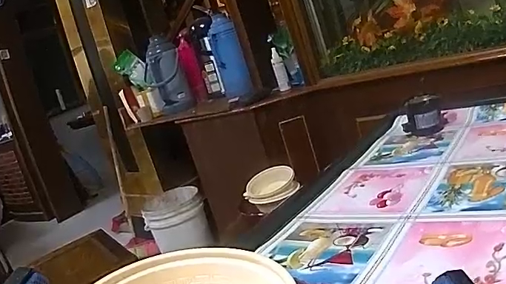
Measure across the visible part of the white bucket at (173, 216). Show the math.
True size ≈ 27.9 cm
Edges: (147, 228), (205, 214)
Size in the image = sqrt((205 - 147)^2 + (228 - 214)^2) = 60 px
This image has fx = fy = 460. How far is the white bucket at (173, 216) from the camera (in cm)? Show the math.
Depth = focal length * true size / size in the image = 460 * 27.9 / 60 = 213.9 cm
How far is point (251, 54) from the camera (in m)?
1.80
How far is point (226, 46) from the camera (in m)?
1.87
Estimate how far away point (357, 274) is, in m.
0.39
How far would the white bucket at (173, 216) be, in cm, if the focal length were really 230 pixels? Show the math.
Depth = focal length * true size / size in the image = 230 * 27.9 / 60 = 107.0 cm
